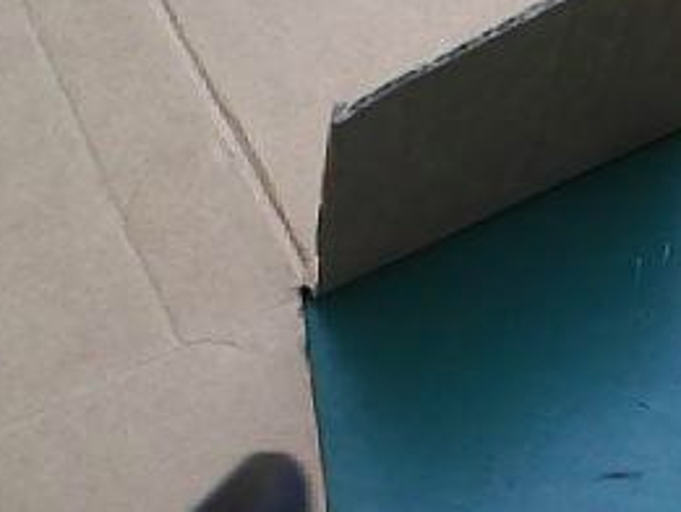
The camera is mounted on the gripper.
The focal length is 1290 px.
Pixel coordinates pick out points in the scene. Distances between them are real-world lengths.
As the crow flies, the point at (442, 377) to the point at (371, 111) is 0.076 m.
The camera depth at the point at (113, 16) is 0.312 m.
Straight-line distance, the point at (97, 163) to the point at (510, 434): 0.110 m.
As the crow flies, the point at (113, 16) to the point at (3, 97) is 0.031 m.
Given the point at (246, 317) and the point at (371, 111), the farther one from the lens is the point at (246, 317).
